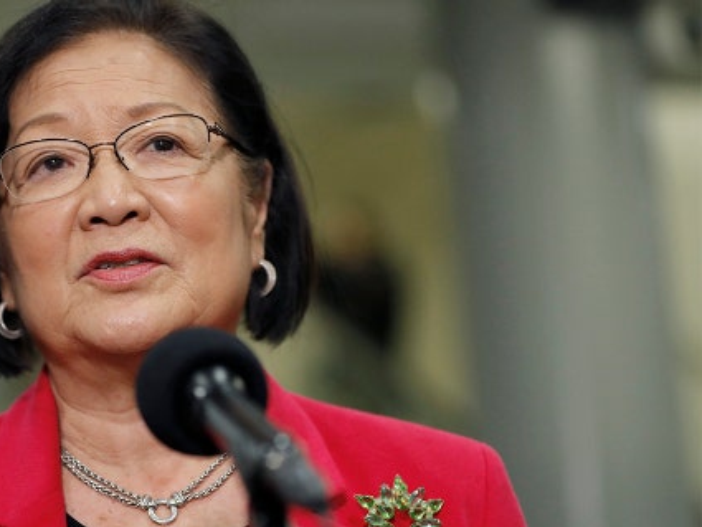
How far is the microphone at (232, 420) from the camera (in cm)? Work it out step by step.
Opposite edges: (194, 328), (287, 504)
Physical span parallel to the image plane ≈ 9.4 cm
Span in pixels = √((287 - 194)² + (504 - 328)²) = 199 px
Focal length ≈ 4240 px
Distance = focal length · physical span / span in pixels = 4240 · 9.4 / 199 = 200.3 cm
